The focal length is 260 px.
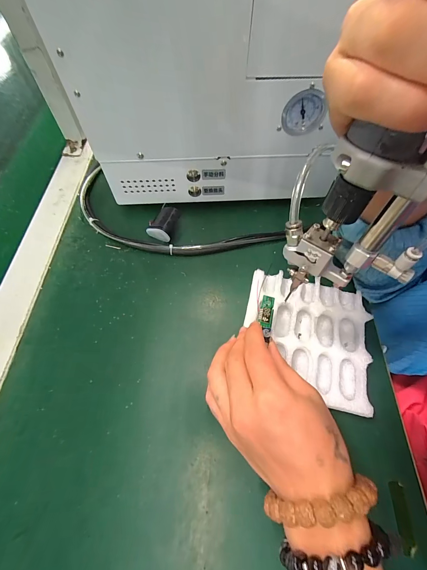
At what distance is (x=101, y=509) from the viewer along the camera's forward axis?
8.49 inches

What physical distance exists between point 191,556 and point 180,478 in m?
0.051

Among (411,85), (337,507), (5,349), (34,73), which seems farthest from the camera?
(34,73)

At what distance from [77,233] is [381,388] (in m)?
0.417

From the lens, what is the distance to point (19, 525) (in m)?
0.211

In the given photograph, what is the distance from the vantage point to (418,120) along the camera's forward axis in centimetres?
10.2

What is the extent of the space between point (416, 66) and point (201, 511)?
30.5 cm

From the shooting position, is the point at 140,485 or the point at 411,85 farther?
the point at 140,485

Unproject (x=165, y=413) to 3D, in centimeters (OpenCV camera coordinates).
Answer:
(-4.6, 12.5, 25.2)

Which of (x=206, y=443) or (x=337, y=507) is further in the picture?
(x=206, y=443)

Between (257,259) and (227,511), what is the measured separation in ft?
0.840

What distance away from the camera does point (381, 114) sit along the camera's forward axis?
0.106m

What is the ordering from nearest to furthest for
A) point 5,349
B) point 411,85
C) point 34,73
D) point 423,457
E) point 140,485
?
point 411,85 < point 140,485 < point 423,457 < point 5,349 < point 34,73

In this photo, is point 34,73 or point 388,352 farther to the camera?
point 34,73

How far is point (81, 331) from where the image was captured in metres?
0.292

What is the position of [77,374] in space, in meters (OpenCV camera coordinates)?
(-0.142, 0.093, 0.269)

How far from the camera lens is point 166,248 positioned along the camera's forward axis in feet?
1.092

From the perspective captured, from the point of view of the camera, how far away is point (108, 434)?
9.58 inches

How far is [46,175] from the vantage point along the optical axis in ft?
1.465

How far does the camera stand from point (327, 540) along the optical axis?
15.8 centimetres

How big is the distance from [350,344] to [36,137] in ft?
2.065

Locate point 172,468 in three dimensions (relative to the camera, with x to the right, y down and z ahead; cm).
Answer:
(-3.7, 16.3, 23.1)

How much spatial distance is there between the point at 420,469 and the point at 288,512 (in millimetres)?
176
